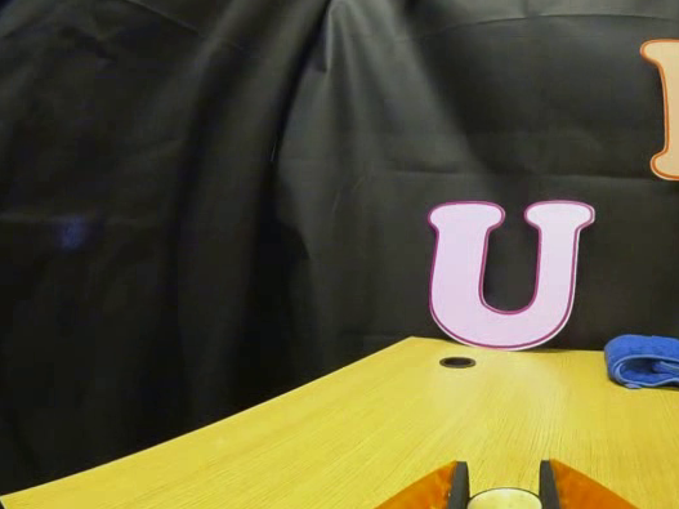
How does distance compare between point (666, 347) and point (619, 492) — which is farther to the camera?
point (666, 347)

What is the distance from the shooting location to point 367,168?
2.835 feet

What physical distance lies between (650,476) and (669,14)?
91.3cm

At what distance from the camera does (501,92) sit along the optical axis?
0.732 metres

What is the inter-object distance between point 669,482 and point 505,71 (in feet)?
2.751

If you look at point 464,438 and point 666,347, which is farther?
point 666,347

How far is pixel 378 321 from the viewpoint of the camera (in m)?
0.842

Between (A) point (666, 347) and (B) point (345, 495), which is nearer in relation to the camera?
(B) point (345, 495)

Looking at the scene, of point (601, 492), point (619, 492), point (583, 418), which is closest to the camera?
point (601, 492)

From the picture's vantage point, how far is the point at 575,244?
63.1 cm

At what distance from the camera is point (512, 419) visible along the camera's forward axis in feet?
1.156

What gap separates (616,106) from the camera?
58.4cm

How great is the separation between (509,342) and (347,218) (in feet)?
1.369

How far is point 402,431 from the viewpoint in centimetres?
34.1

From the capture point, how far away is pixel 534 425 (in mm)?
329

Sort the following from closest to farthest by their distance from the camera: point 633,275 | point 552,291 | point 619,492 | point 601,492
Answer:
1. point 601,492
2. point 619,492
3. point 633,275
4. point 552,291

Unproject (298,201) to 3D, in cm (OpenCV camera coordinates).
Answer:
(-8.5, -11.5, 80.6)

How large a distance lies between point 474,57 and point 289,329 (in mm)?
751

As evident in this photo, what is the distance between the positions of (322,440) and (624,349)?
0.434 meters

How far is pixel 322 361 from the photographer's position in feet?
2.670

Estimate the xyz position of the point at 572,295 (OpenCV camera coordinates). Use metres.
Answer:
(0.399, 0.081, 0.626)

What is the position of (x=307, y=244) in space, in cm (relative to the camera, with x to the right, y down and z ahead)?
(-6.3, -2.2, 80.0)

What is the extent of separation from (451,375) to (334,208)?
17.54 inches
